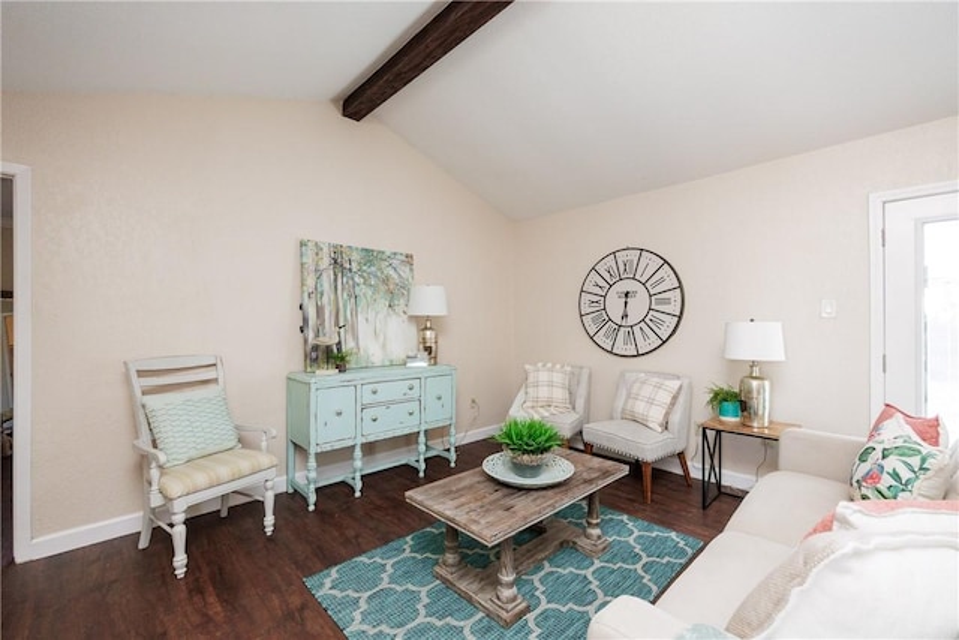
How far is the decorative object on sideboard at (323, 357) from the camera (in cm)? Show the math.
Opposite edges: (323, 335), (323, 374)
Physical size ≈ 28.3 cm
Size in the image = 374 − 335 = 39 px
Focal length ≈ 430 px
Depth = focal length × physical size ÷ size in the image = 430 × 28.3 ÷ 39 = 312.0 cm
